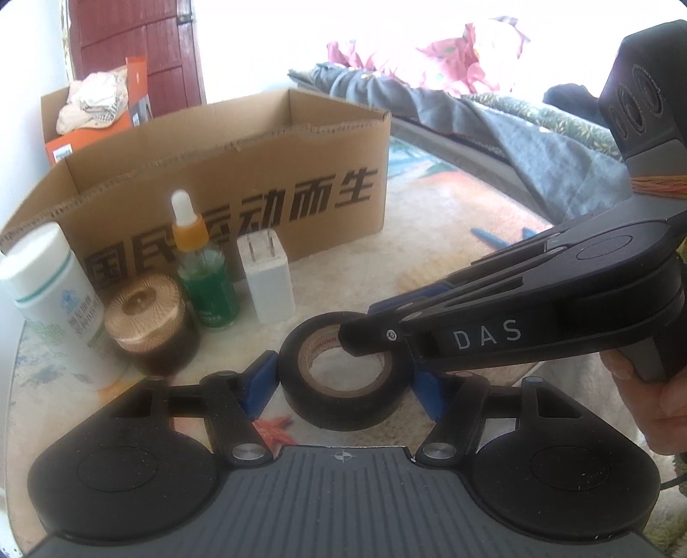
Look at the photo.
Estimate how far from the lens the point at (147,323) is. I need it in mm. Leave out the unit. 151
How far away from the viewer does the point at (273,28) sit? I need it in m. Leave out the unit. 1.458
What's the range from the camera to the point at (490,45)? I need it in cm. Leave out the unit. 57.9
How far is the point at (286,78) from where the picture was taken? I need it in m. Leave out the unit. 1.724
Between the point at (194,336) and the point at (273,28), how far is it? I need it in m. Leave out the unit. 2.029
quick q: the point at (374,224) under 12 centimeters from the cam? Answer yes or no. no
